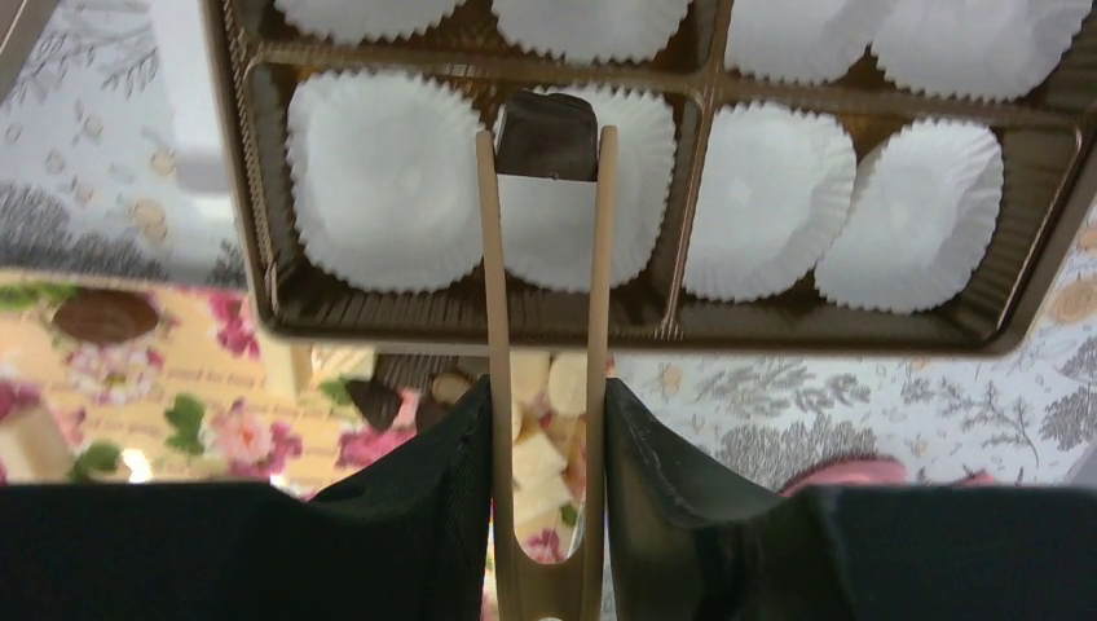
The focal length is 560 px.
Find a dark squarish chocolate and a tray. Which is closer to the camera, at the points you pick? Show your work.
Dark squarish chocolate: at (546, 149), depth ≈ 14.4 cm
Tray: at (313, 309), depth ≈ 21.9 cm
Compare the depths: 14.4 < 21.9
Answer: dark squarish chocolate
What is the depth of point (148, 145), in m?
0.225
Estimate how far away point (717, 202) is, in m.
0.256
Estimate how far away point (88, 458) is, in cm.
27.8
